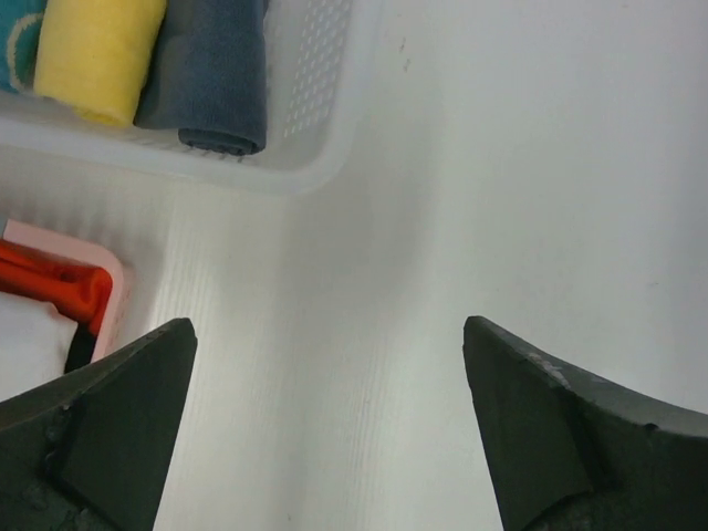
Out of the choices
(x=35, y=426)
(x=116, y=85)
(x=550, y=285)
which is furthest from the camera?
(x=550, y=285)

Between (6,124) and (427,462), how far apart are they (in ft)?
1.21

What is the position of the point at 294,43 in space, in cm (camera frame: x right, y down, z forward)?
(-4.4, -16.5, 35.4)

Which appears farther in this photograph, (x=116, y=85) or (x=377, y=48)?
(x=377, y=48)

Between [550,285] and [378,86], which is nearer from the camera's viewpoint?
[378,86]

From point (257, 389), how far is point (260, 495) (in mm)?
82

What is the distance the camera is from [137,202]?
0.33m

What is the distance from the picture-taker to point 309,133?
0.29m

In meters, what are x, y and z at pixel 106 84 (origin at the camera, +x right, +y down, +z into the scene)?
(-0.144, -0.105, 0.271)

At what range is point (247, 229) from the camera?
1.160 ft

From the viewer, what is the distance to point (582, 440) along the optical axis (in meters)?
0.08

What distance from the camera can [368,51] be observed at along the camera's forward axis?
0.878 feet

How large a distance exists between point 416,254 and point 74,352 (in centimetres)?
25.0

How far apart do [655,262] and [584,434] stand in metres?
0.43

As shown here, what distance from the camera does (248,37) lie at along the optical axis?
28.9 centimetres

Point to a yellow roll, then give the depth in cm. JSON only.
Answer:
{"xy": [95, 56], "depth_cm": 26.7}

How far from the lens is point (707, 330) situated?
0.46 metres

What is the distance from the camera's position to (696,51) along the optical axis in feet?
1.47

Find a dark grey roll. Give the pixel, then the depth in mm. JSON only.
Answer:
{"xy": [211, 76], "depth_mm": 277}
